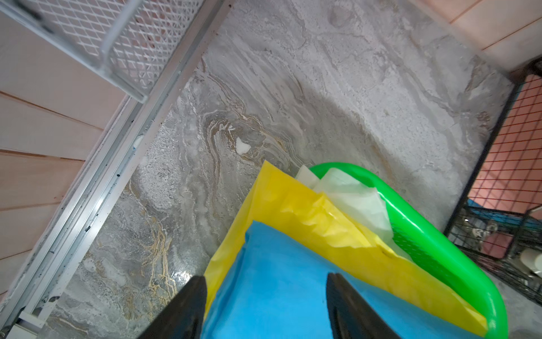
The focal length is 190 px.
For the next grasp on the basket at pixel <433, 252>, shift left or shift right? right
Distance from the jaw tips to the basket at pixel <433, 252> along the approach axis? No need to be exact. 3 in
